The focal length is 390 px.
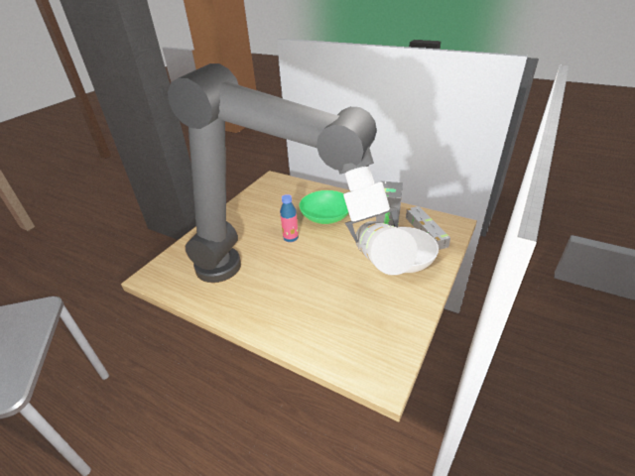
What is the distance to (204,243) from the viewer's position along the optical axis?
1045 mm

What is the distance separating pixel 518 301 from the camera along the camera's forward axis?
184.9 centimetres

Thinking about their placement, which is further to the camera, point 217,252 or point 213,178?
point 217,252

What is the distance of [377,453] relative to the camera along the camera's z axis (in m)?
1.34

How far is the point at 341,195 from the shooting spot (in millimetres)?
1394

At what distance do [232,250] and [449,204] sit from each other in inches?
33.90

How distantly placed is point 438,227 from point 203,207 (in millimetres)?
711

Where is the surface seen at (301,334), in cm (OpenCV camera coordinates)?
(-4.1, 24.0, 96.5)

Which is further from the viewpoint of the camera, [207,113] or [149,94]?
[149,94]

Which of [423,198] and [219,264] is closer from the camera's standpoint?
[219,264]

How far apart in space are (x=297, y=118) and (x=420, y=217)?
2.046 feet

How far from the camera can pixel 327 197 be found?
4.643 feet

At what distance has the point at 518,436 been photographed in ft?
4.46

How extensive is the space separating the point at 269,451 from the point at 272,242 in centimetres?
73.9

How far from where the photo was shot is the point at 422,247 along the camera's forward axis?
117.2cm

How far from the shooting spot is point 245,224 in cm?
135.1

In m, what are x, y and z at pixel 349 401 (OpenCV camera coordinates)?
(0.124, 0.627, 1.492)
